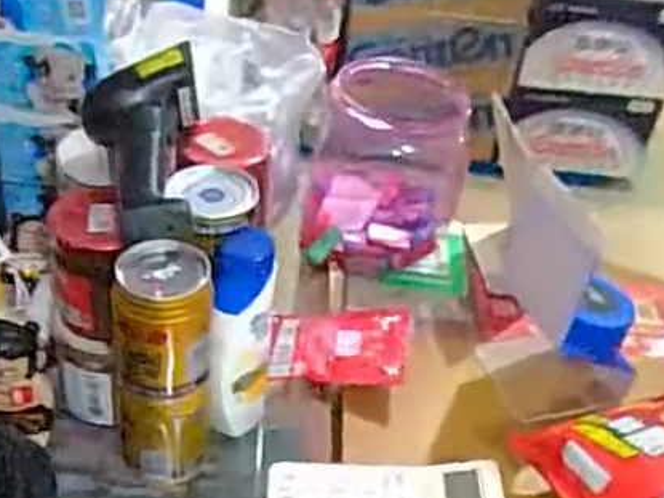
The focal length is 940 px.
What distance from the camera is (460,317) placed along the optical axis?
84.4 cm

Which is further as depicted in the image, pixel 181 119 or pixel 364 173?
pixel 364 173

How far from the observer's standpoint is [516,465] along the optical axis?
0.705 metres

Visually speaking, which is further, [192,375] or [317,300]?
[317,300]

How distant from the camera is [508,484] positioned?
70.1 centimetres

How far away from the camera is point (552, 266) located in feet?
2.868

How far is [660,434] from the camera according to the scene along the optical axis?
2.082 feet

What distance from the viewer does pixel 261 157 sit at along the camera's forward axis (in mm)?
702

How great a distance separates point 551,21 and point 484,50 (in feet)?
0.555

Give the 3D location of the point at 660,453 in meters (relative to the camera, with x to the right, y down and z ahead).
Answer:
(0.213, 0.136, 0.630)

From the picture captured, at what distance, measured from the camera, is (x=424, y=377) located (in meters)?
0.746

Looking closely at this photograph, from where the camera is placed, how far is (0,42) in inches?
29.34

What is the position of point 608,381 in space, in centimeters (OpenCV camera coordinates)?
(21.5, 10.7, 75.8)

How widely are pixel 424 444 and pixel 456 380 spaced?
0.076 m

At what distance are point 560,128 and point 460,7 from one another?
423 millimetres

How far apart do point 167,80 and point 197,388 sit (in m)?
0.218

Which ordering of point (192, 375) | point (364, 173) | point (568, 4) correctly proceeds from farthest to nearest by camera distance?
point (568, 4) → point (364, 173) → point (192, 375)

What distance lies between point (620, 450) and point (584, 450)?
22 mm

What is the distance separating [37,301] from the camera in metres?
0.692

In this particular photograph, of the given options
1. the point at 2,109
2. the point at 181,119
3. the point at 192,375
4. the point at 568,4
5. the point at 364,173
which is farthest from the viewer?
the point at 568,4

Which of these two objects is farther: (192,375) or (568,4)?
(568,4)

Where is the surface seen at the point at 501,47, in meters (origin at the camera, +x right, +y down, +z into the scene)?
(0.411, -0.492, 2.440)

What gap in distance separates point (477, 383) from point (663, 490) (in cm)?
18.2
